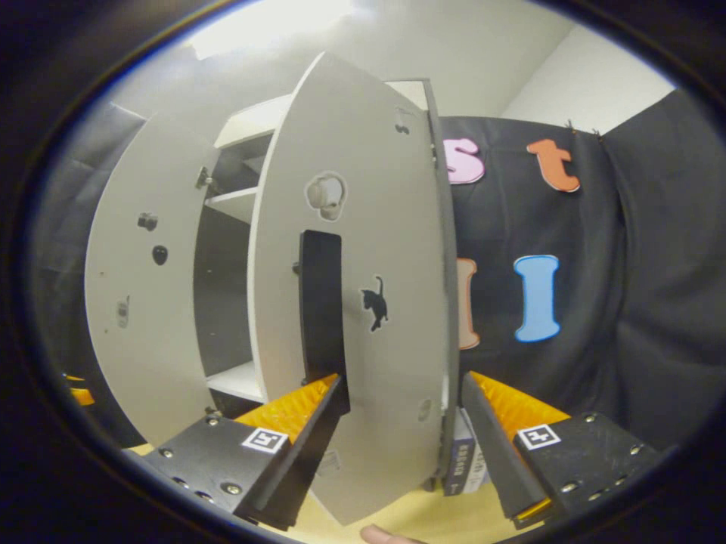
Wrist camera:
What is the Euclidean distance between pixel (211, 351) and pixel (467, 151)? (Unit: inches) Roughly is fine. 41
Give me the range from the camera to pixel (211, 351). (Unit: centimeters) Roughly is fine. 47
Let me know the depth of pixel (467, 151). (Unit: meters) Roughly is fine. 0.71
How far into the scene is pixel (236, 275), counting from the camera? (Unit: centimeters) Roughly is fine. 60
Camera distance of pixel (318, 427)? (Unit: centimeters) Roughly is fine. 9
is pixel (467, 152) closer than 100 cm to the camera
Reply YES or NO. YES
